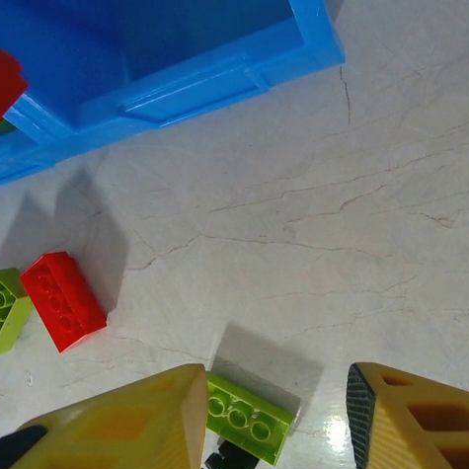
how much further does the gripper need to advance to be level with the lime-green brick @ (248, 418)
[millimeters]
Close to 97 millimeters.
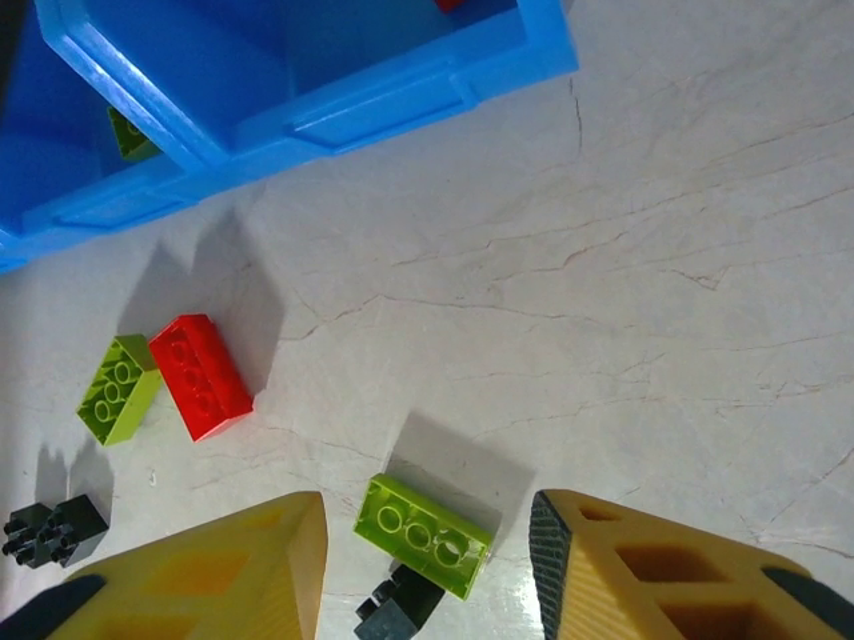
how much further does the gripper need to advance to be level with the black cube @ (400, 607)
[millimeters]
Close to 85 millimeters.
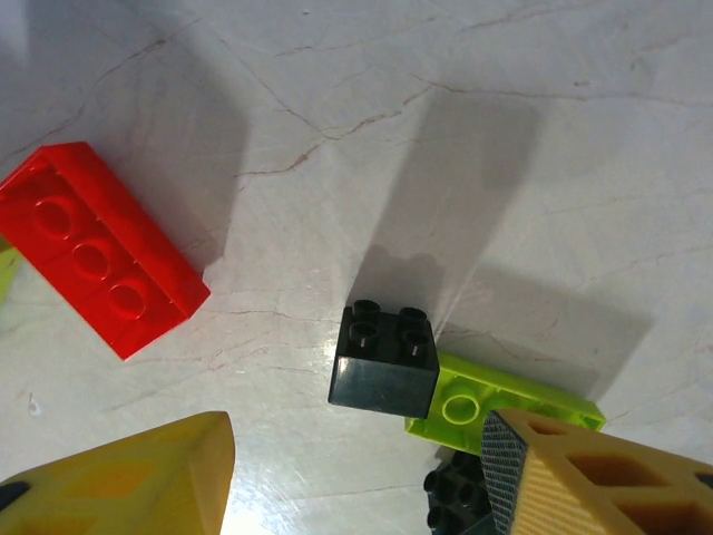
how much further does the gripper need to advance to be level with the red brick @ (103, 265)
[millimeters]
Close to 55 millimeters.
